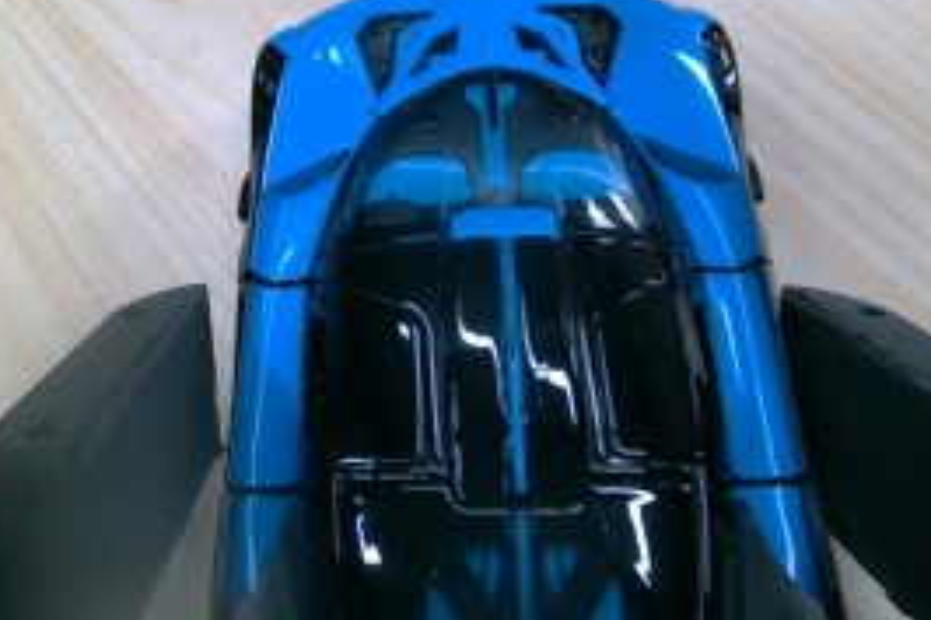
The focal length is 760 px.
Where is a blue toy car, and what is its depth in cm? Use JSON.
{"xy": [519, 502], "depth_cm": 6.8}
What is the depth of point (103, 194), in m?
0.130
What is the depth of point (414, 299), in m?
0.074
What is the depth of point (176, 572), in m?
0.091
